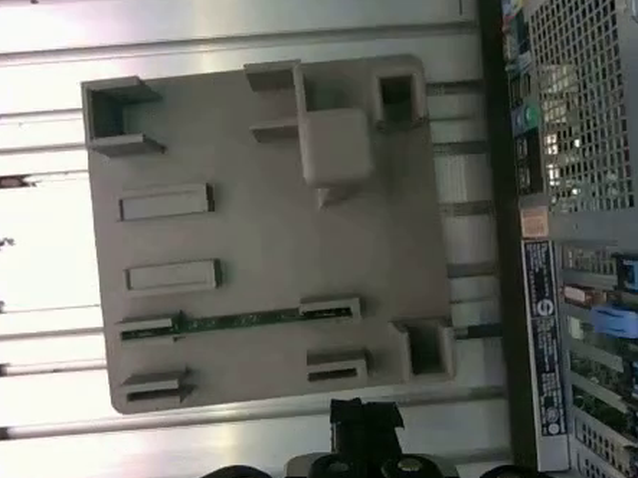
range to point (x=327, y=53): 0.364m
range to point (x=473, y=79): 0.364m
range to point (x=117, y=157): 0.356m
